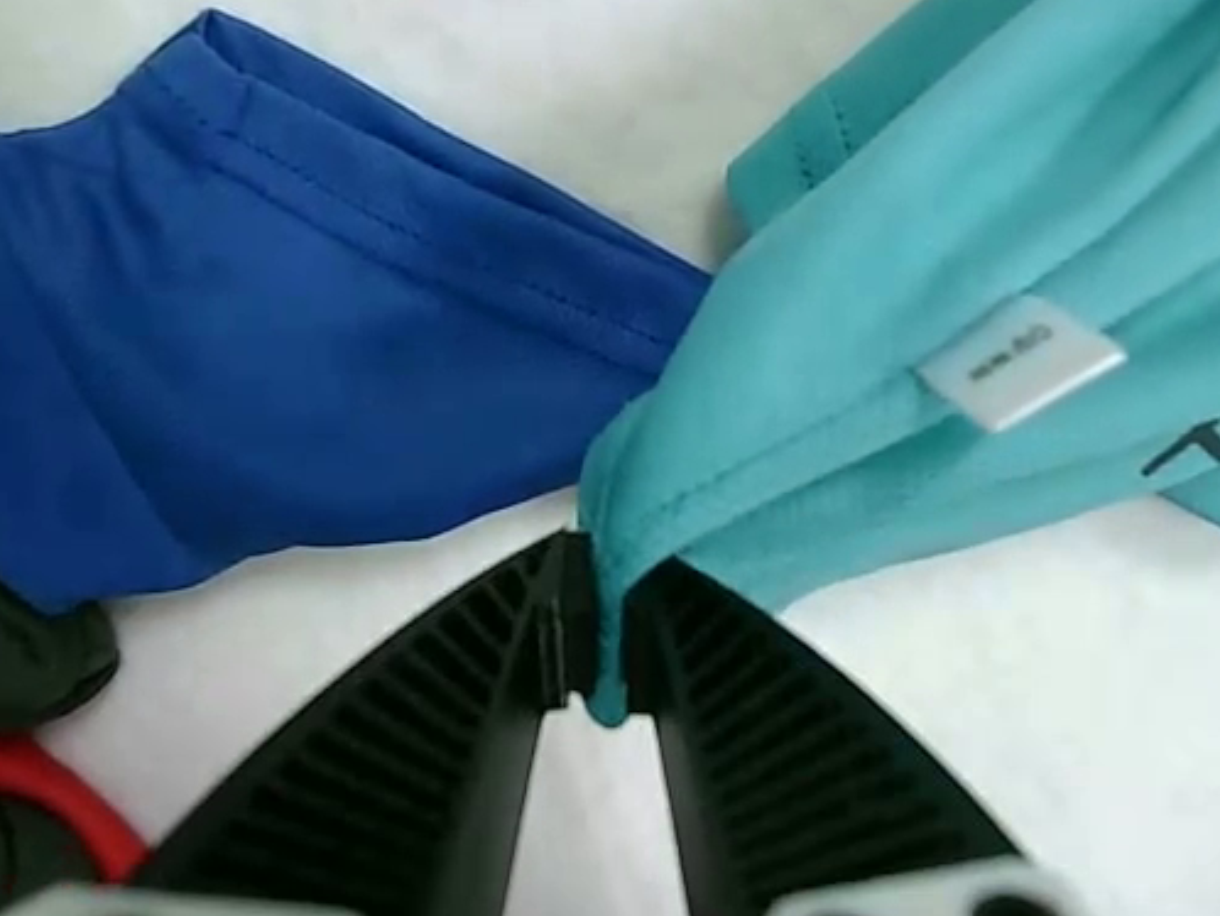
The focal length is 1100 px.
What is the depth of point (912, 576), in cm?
18.9
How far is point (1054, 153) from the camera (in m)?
0.132
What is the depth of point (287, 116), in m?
0.181
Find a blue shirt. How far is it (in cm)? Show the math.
Location: (243, 341)
Edge pixels: (222, 12), (333, 545)
Apparent size = √((333 − 222)² + (545 − 12)²) = 544 px
True size ≈ 8.9 cm
Depth = focal length × true size / apparent size = 1100 × 8.9 / 544 = 18.0 cm
